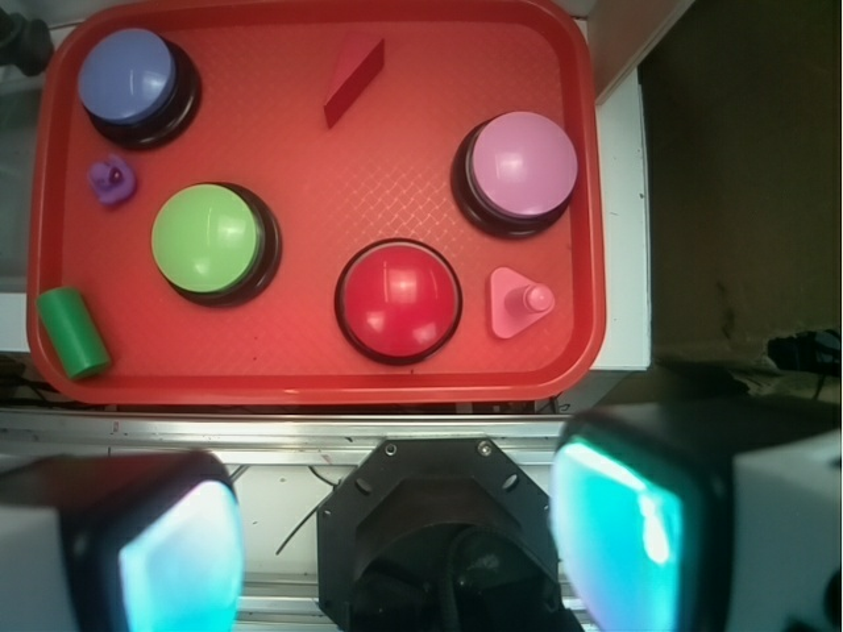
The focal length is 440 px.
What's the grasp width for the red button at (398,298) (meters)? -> 0.080 meters.
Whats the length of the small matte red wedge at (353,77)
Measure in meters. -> 0.052 meters.
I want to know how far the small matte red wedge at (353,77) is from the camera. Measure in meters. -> 0.289 meters.
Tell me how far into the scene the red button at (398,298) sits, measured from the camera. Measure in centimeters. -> 27.1 centimeters.
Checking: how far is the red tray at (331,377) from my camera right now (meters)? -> 0.297 meters.
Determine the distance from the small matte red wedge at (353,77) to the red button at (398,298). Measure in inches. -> 6.1 inches.
